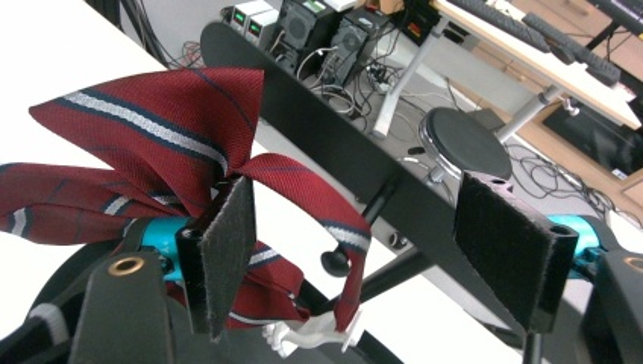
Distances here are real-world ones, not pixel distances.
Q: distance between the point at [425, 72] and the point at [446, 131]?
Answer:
1.38 metres
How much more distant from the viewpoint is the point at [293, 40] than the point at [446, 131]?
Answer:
0.42 metres
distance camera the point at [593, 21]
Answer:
1.68 metres
